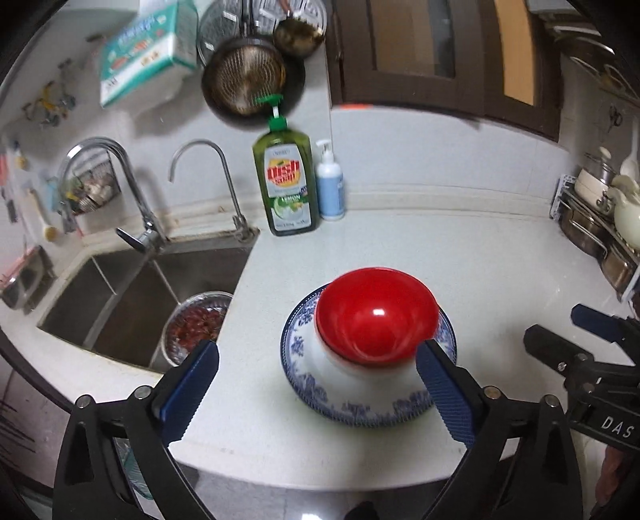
(1) Of the two, point (323, 341) and point (173, 161), which one is farther back?
Solution: point (173, 161)
(2) Tell me the distance from the viewpoint to point (111, 281). Round it.
Solution: 70 cm
(3) Which is at a greater distance from the camera, point (205, 102) or point (315, 410)?
Solution: point (205, 102)
(4) How far away from the viewer does point (318, 460) sit? Round it.
Solution: 19 cm
(5) From this vantage point, how far off is point (431, 302)? Round it.
Solution: 22 cm
